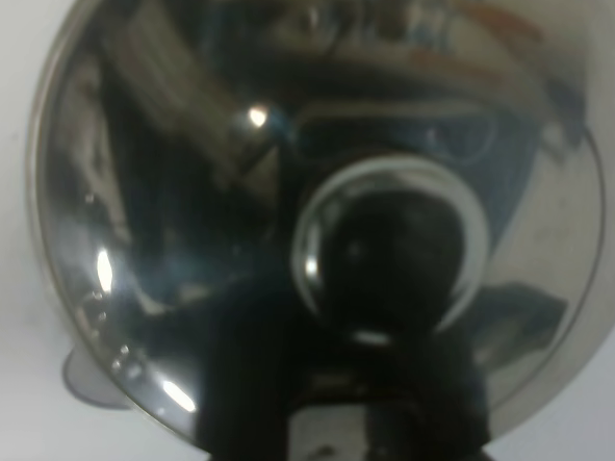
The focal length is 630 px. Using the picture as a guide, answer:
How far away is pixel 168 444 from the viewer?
15.52 inches

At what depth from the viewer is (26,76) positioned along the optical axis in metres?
0.186

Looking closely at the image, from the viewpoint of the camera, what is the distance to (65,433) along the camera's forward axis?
337mm

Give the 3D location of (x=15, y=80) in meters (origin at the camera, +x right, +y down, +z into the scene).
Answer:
(-0.084, -0.043, 0.186)

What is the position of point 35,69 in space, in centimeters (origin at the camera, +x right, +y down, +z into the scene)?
(-7.8, -4.6, 18.5)

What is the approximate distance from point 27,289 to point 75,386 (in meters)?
0.078

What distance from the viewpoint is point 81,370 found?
0.983ft

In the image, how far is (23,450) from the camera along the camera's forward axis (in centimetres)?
33.2

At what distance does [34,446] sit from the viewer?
33.5 centimetres

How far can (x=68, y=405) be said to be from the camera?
31.9 centimetres

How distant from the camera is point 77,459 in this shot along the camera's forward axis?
0.361m

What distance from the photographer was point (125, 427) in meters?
0.357

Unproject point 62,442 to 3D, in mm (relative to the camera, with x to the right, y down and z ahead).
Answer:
(-131, 114, 342)

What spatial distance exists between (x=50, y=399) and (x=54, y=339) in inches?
1.90

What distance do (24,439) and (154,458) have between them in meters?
0.096
